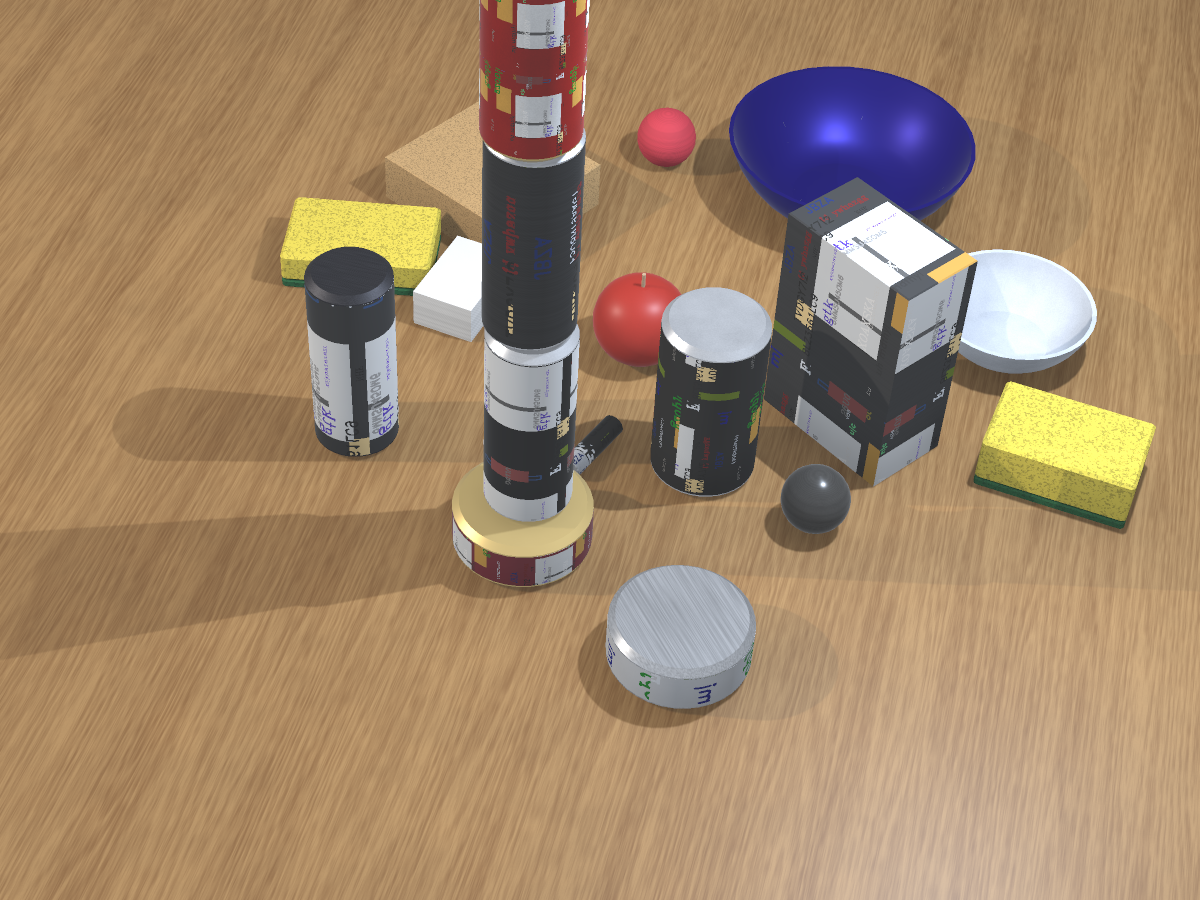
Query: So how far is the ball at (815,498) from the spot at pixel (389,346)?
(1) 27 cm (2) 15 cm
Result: 1
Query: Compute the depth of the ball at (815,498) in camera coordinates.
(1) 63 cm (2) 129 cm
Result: 2
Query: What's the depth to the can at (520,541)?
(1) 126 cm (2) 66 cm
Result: 1
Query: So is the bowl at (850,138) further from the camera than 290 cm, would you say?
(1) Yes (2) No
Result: 2
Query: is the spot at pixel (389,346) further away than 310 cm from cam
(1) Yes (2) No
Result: 2
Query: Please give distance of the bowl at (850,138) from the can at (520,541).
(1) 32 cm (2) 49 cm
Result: 2
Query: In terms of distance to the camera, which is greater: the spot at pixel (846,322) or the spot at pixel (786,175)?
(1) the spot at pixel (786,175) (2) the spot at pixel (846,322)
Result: 1
